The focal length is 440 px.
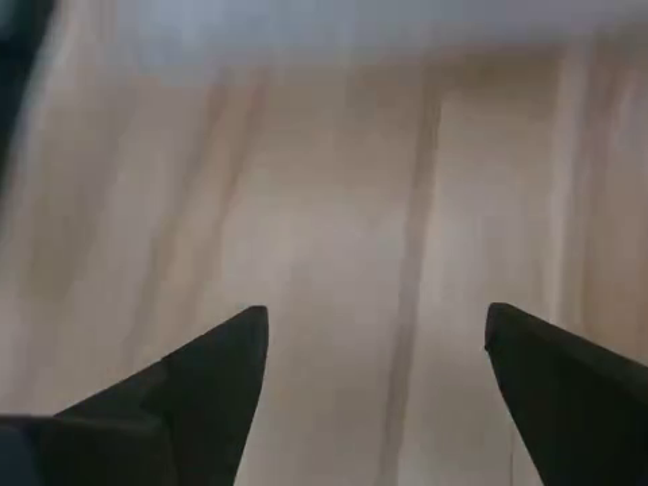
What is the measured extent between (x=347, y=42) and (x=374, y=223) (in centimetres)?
7.4

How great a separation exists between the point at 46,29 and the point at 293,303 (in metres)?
0.138

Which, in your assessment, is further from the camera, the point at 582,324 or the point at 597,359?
the point at 582,324

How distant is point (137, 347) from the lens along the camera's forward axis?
0.138 meters

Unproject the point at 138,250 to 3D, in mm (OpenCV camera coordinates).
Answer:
(-61, 2, 146)

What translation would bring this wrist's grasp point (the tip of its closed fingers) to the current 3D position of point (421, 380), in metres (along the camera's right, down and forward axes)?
(0.018, 0.025, 0.032)

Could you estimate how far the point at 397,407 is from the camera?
0.138 metres

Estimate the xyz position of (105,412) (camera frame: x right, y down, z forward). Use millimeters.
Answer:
(-28, 22, 57)

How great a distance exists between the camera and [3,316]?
13.8 centimetres

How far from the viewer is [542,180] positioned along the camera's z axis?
16.1cm

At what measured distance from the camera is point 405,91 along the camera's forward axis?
0.546 feet

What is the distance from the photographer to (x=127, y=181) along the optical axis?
151 mm

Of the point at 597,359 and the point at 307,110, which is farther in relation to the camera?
the point at 307,110

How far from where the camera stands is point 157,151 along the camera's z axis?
6.09 inches

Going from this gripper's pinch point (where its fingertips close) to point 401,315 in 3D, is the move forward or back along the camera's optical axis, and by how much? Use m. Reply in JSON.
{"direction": "forward", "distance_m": 0.037}

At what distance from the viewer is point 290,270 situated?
14.7cm

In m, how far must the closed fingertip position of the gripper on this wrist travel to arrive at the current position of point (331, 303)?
0.038

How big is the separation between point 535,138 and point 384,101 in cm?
6.0

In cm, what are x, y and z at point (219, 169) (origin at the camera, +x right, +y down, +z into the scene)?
(-3.6, -2.6, 15.4)

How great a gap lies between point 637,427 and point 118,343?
134 mm

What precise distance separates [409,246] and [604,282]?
0.071 meters

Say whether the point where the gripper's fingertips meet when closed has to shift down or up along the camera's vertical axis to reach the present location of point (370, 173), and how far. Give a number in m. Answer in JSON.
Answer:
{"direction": "up", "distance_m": 0.044}

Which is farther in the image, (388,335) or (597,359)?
(388,335)

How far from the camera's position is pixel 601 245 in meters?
0.155

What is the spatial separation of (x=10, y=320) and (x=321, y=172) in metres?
0.111
